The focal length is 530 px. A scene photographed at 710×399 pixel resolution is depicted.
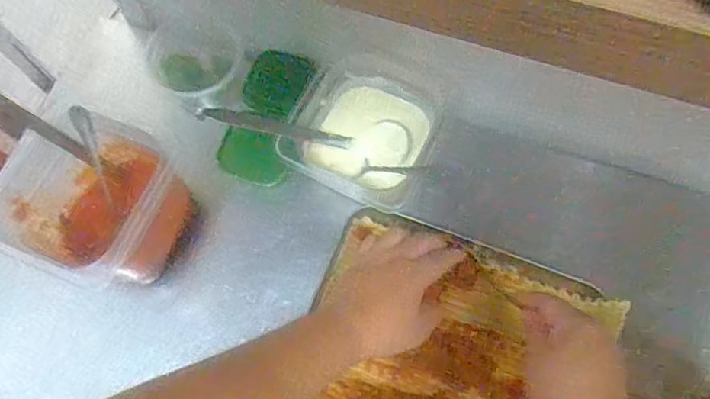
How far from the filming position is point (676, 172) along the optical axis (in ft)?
1.957

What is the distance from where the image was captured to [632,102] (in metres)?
0.603

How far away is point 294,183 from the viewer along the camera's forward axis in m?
0.619

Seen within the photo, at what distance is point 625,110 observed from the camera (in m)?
0.607

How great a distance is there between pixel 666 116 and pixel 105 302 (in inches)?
25.99

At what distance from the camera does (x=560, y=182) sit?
2.058 ft

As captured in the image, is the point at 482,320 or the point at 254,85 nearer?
the point at 482,320

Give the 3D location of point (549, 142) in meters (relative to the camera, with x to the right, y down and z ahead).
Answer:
(0.229, -0.067, 0.626)

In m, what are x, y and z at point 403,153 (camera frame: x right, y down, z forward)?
(0.056, -0.053, 0.611)

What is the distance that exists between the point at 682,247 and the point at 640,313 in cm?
8.8

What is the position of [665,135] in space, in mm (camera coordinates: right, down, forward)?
(350, -72, 599)

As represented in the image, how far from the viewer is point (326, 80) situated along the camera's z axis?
0.588 m

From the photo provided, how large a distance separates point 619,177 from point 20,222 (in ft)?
2.111

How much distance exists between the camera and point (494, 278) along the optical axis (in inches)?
23.25

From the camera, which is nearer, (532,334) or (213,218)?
(532,334)

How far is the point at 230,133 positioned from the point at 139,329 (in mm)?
243

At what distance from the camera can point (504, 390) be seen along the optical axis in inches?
21.56

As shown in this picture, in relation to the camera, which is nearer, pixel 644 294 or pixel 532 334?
pixel 532 334

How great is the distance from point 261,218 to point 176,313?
14.4 cm

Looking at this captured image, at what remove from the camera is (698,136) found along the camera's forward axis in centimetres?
58.7

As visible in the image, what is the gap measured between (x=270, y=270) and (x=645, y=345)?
415 mm
